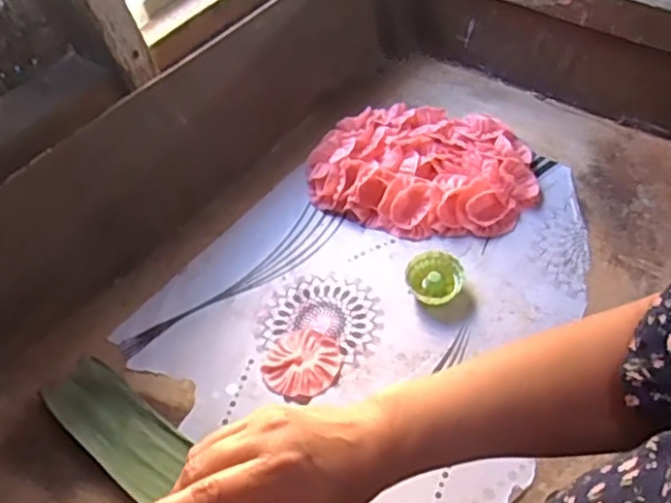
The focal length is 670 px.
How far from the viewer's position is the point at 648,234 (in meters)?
0.713

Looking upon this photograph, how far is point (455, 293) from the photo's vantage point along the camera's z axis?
0.685 m

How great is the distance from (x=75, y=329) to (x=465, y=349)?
418 millimetres

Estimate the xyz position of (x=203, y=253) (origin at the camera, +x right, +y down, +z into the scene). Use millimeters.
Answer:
(-151, 1, 794)

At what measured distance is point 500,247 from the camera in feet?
2.397

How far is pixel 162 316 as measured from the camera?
0.746 meters

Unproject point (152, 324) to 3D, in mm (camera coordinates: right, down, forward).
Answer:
(-193, 77, 741)

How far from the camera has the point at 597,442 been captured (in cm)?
38.5

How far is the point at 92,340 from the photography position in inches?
29.00

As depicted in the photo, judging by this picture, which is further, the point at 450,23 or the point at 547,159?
the point at 450,23

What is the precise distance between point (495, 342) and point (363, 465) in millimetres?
338

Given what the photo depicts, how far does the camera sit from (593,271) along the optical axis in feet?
2.282

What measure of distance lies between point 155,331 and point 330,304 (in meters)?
0.188

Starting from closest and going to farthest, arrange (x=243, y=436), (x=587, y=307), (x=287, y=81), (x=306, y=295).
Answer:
(x=243, y=436) < (x=587, y=307) < (x=306, y=295) < (x=287, y=81)

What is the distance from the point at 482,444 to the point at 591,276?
0.365 m

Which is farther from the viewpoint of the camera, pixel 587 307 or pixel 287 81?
pixel 287 81

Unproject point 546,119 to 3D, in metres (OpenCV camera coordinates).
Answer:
(0.276, -0.172, 0.848)

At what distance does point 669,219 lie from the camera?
2.353ft

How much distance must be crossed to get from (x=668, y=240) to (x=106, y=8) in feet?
2.115

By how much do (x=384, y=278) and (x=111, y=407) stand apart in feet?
0.992

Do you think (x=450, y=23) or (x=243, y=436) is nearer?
(x=243, y=436)

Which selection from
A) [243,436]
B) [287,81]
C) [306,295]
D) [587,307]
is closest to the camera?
[243,436]

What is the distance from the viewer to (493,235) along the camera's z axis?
75.0 cm
